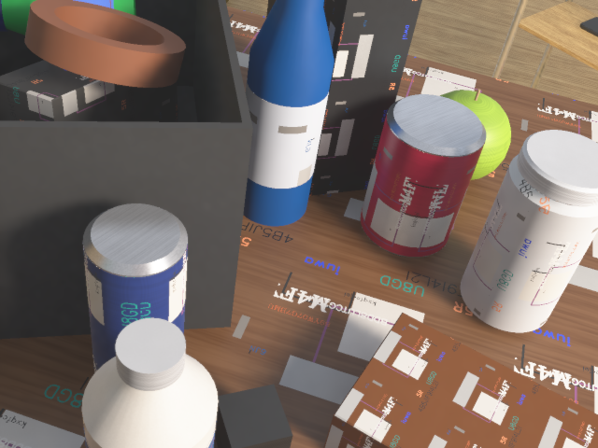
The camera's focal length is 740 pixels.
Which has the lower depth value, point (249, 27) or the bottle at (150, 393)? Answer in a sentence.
The bottle at (150, 393) is the nearer one.
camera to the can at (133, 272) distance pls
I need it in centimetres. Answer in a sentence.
Its depth is about 36.4 centimetres.
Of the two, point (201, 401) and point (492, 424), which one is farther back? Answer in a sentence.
Point (492, 424) is the more distant one.
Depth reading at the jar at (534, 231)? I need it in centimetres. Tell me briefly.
Looks like 47.5 centimetres.
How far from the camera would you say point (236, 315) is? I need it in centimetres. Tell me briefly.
Looks like 52.2 centimetres.
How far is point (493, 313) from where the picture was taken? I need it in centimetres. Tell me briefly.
Looks like 53.1 centimetres.
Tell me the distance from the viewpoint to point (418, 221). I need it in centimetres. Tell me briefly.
55.6 centimetres, roughly.
